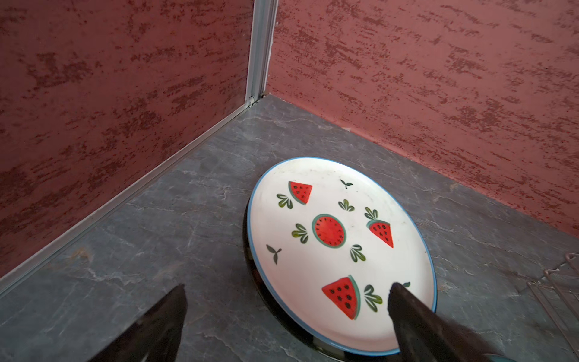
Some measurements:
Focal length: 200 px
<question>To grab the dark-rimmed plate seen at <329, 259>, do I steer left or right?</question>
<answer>right</answer>
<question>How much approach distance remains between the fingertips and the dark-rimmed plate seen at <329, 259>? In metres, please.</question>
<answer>0.085 m</answer>
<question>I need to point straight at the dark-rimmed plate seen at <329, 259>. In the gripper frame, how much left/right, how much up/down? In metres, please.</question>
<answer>0.043 m to the right and 0.069 m down</answer>
